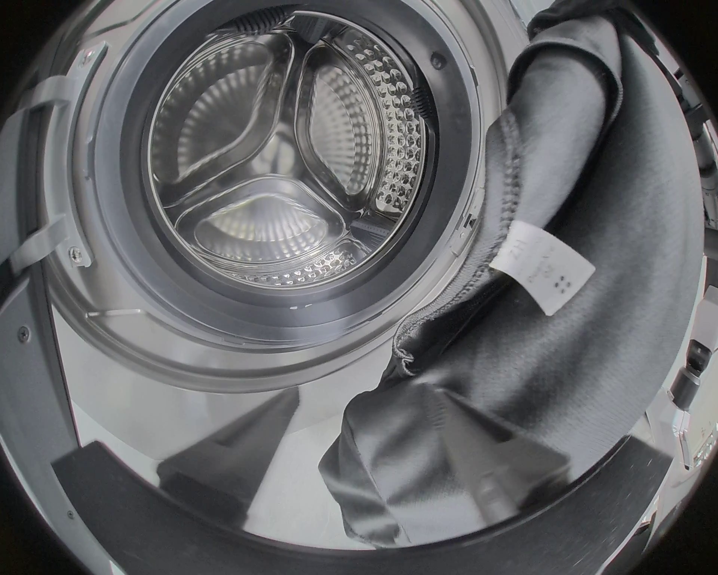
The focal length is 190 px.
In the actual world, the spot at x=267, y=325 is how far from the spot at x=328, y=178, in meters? approximately 0.360 meters
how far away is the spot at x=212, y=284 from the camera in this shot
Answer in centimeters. approximately 16.3 centimeters
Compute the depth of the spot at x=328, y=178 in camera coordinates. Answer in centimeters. approximately 39.6 centimeters
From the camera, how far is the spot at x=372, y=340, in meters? approximately 0.273 meters
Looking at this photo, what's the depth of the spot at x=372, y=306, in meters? approximately 0.228 meters
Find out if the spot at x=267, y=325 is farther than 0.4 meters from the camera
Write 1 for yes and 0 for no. 0
